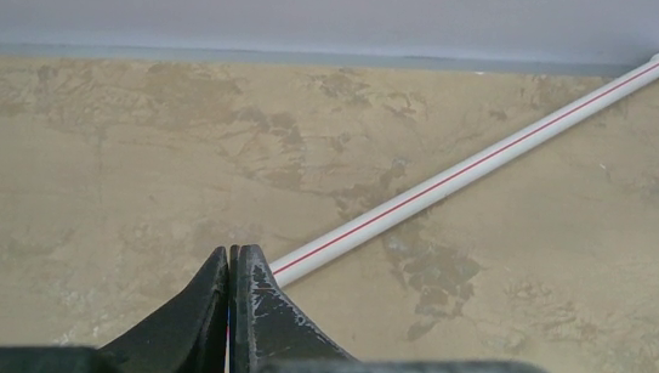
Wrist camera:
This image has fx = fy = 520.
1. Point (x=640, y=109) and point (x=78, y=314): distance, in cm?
72.3
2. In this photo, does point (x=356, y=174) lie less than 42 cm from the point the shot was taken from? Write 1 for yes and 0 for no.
0
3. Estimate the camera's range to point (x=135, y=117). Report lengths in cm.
55.4
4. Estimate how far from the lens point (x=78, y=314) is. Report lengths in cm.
44.7
